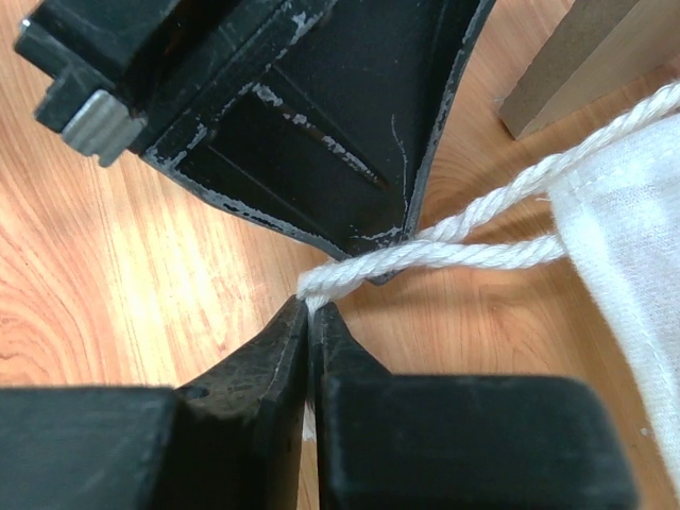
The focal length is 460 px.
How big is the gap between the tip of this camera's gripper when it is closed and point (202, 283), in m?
0.038

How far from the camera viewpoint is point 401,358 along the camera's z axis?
15.0cm

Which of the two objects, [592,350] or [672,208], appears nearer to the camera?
[672,208]

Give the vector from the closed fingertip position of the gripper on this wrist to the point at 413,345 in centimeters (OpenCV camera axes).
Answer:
(3.3, 1.3, 0.1)

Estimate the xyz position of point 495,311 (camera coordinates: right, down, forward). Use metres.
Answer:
(0.052, 0.019, 0.153)

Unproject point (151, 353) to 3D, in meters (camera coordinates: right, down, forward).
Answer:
(-0.062, 0.032, 0.148)

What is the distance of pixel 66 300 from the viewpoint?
0.151 m

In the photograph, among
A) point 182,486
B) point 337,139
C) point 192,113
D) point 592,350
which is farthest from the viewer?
point 592,350

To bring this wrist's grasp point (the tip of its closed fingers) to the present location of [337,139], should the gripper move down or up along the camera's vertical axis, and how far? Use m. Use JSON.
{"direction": "up", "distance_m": 0.041}

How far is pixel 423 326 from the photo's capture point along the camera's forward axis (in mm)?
152

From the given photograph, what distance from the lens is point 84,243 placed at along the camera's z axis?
0.155 meters

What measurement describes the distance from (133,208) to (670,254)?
0.154 meters

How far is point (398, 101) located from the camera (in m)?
0.094

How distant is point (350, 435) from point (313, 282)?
100 millimetres

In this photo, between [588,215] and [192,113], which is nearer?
[192,113]

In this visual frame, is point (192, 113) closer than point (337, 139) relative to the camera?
Yes

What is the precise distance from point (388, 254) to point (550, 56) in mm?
73

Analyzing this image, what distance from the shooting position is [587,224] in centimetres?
9.8

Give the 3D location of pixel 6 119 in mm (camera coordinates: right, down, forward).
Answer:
(-123, -50, 163)

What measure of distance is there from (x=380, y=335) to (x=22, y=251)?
12.6 centimetres

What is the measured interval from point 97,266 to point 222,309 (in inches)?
1.82

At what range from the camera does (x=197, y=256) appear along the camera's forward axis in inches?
6.10

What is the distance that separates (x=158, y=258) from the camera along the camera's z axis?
0.154 metres

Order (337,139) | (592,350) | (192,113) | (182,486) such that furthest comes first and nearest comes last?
(592,350)
(337,139)
(192,113)
(182,486)

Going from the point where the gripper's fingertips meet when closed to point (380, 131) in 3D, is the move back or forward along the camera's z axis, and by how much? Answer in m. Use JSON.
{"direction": "back", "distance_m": 0.052}

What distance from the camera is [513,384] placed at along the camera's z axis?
1.34 inches

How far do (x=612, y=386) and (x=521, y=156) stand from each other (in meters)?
0.083
